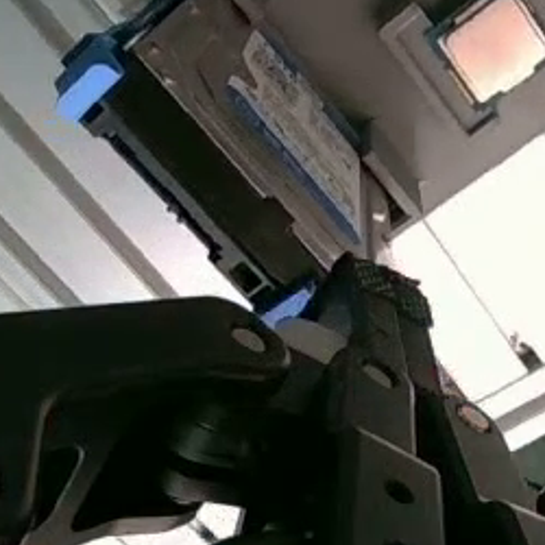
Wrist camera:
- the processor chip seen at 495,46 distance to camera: 31.7 cm
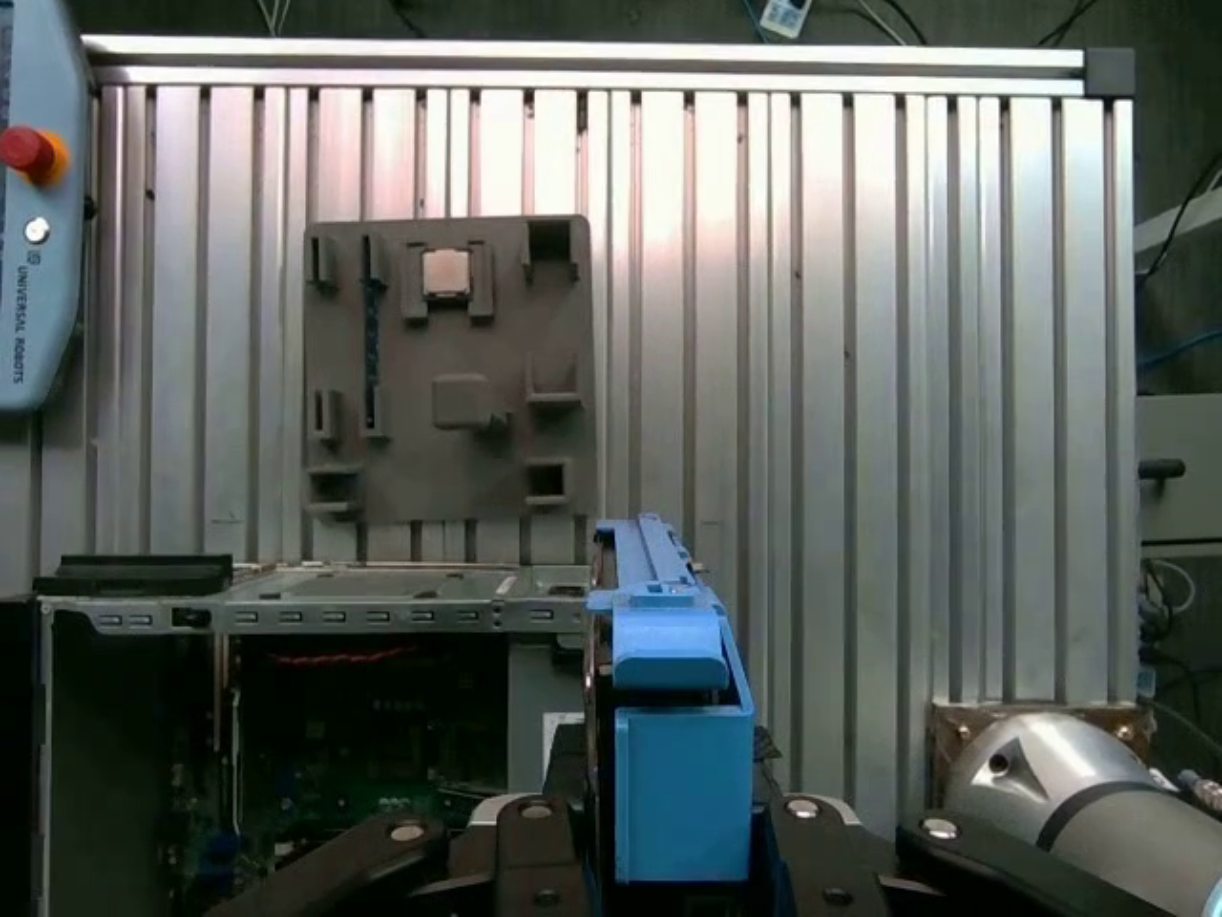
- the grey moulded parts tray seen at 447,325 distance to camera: 54.8 cm
